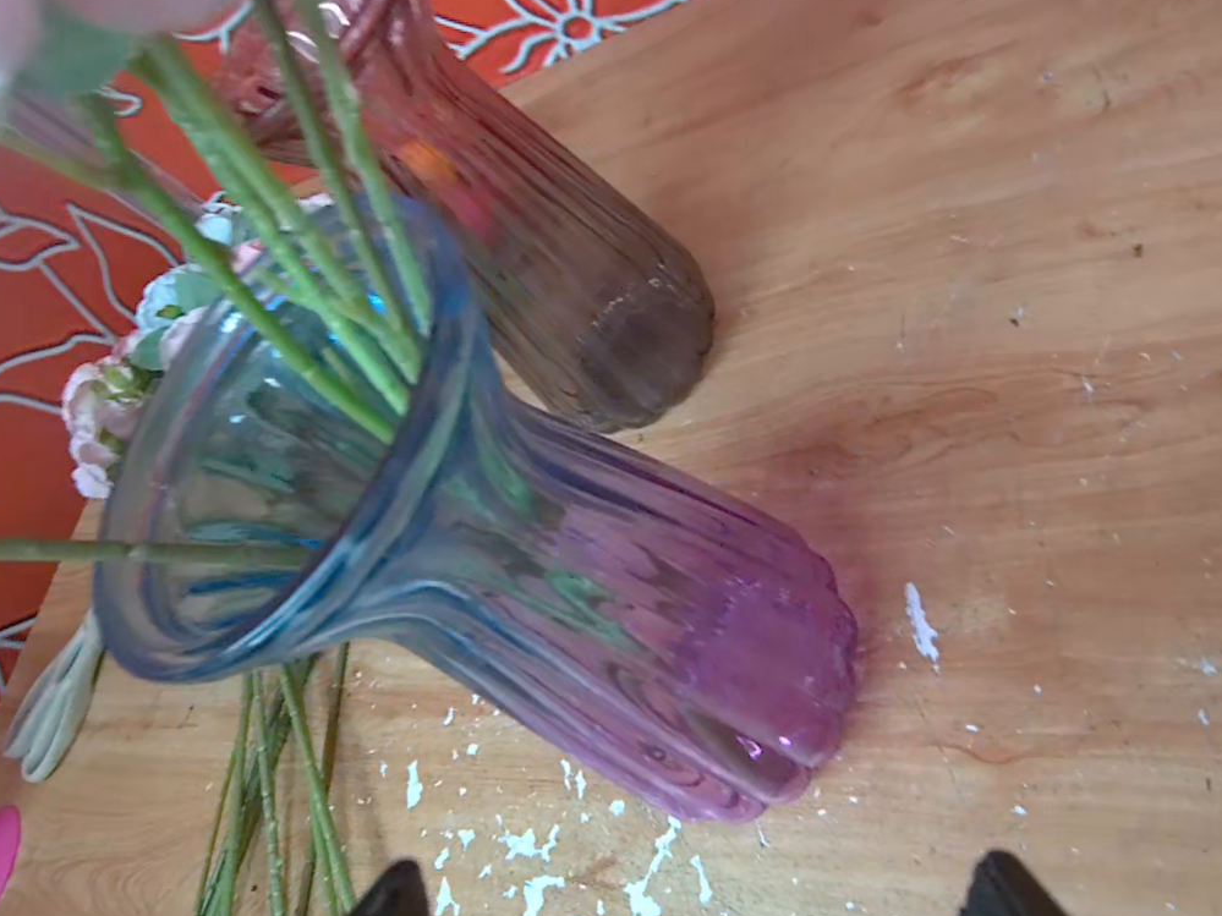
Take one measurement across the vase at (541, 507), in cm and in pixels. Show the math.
Actual size ≈ 20.8 cm
Endpoints: (147, 405), (834, 584)
Size in pixels = √((834 − 147)² + (584 − 405)²) = 710 px
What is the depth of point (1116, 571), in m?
0.279
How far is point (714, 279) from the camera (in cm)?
43.8
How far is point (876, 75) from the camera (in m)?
0.441
